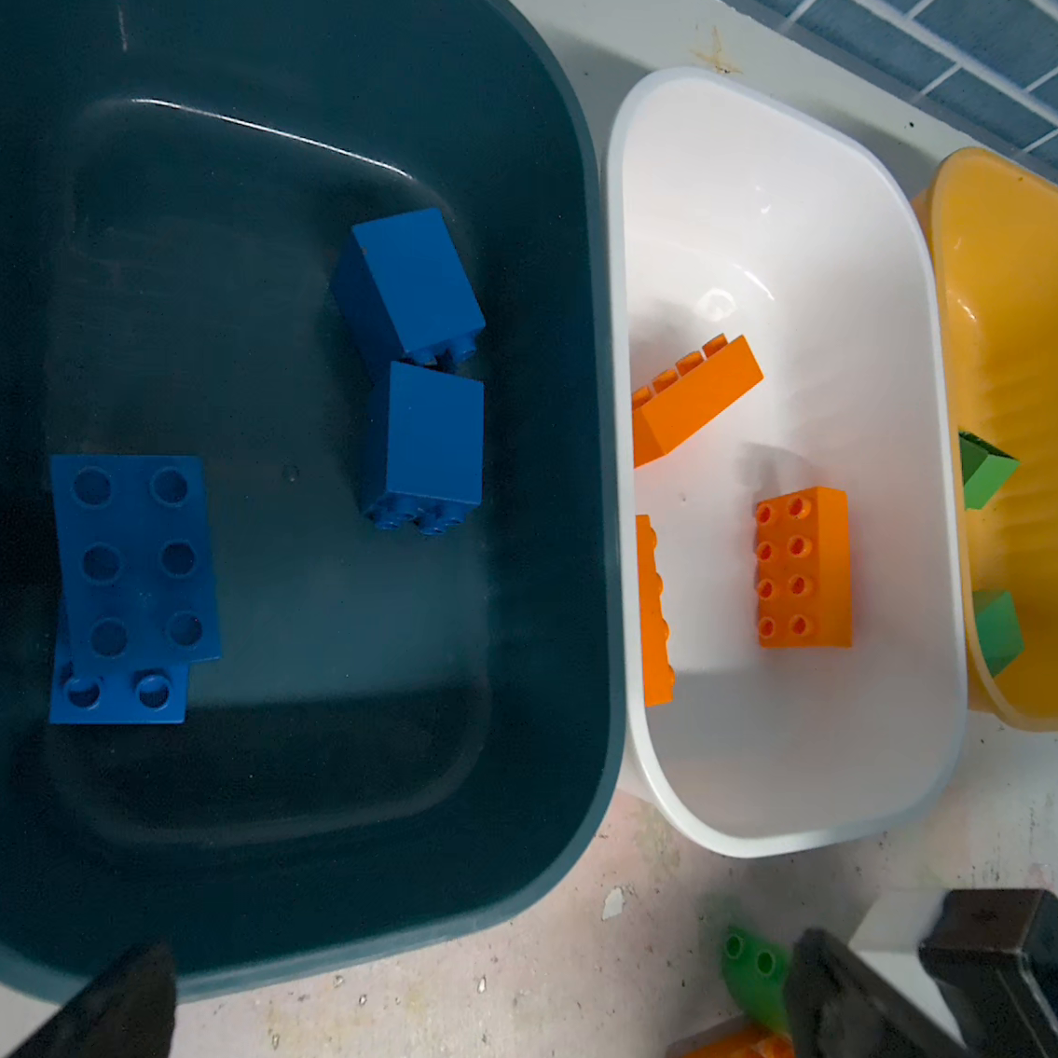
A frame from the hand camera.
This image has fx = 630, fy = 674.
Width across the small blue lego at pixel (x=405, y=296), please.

~4.2 centimetres

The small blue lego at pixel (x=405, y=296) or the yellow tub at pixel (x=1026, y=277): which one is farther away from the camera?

the yellow tub

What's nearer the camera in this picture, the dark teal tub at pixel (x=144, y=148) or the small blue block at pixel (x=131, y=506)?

the small blue block

